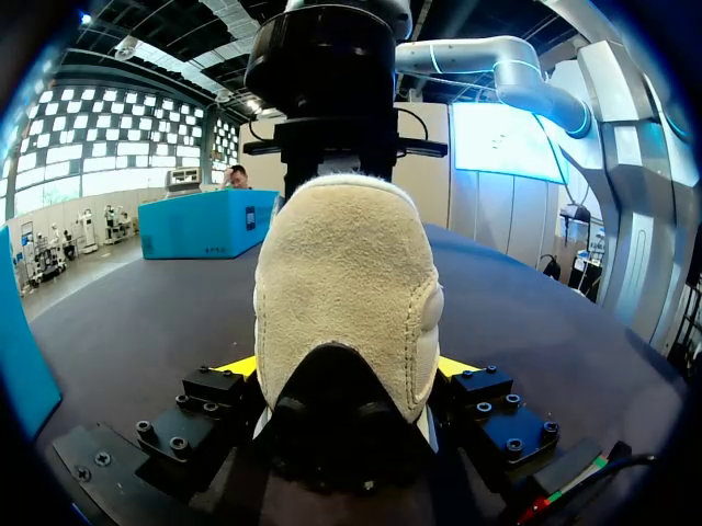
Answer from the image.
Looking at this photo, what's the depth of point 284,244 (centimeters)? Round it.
6 cm
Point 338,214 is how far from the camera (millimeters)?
61 mm
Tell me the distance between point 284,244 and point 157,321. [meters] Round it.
0.24 m
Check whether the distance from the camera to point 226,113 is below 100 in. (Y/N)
N
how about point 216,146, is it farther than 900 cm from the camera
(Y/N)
N
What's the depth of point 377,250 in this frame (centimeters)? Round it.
6 cm
